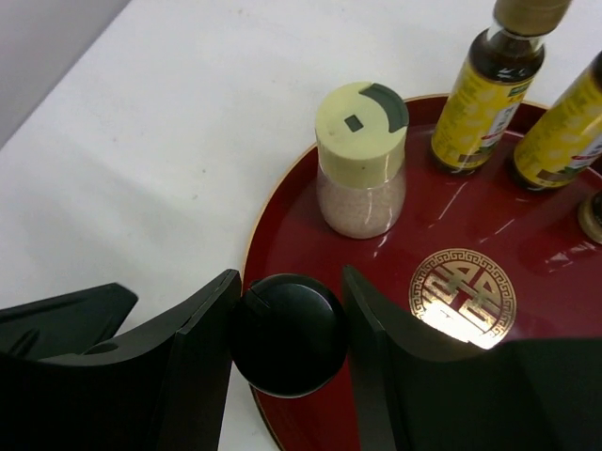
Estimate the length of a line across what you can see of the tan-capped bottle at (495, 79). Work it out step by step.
True span ~ 3.6 cm
Edge pixels: (464, 63), (524, 94)
Span in the image = sqrt((524 - 464)**2 + (94 - 63)**2) = 68 px
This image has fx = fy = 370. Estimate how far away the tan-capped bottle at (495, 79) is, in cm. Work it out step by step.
Distance from the camera = focal length * true span / span in the image = 370 * 3.6 / 68 = 19.6 cm
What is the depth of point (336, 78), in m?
0.330
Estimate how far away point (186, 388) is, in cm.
8.3
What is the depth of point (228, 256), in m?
0.289
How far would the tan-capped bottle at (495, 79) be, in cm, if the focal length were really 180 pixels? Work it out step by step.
Distance from the camera = focal length * true span / span in the image = 180 * 3.6 / 68 = 9.5 cm
